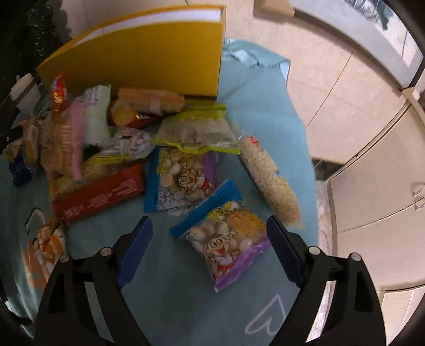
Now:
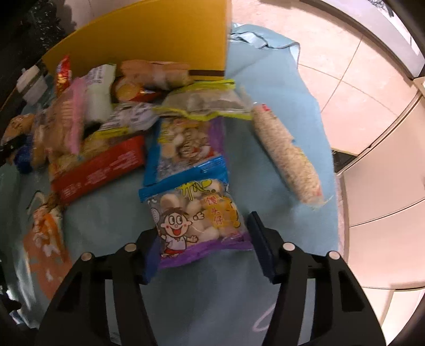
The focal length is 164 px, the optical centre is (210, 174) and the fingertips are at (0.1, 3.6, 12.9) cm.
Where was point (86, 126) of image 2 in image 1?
[85, 149]
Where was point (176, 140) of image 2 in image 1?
[173, 169]
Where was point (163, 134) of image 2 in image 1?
[162, 163]
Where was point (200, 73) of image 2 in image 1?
[193, 97]
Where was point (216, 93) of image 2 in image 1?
[208, 124]
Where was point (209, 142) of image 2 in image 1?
[203, 173]
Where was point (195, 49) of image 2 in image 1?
[190, 75]
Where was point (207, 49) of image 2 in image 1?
[201, 76]
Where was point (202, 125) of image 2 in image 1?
[196, 156]
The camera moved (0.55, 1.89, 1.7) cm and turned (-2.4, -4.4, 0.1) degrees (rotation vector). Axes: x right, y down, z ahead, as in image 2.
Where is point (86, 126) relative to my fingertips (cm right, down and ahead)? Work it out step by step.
Match in image 1: (85, 149)
Lens distortion: too large to triangulate
Depth by eye ≈ 13.6 cm
Right of the camera ≈ -13.6 cm
Down from the camera ≈ -5.3 cm
Offset = (right, down, depth) − fingertips = (-13.6, -5.3, 13.6) − (0.1, 3.6, 12.9) = (-13.7, -8.9, 0.7) cm
Between the fingers? no
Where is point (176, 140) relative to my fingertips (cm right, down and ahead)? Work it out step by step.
Match in image 1: (173, 169)
Lens distortion: too large to triangulate
Depth by eye ≈ 13.6 cm
Right of the camera ≈ -3.0 cm
Down from the camera ≈ -2.9 cm
Offset = (right, down, depth) − fingertips = (-3.0, -2.9, 13.6) − (0.1, 3.6, 12.9) = (-3.1, -6.5, 0.7) cm
Between the fingers? no
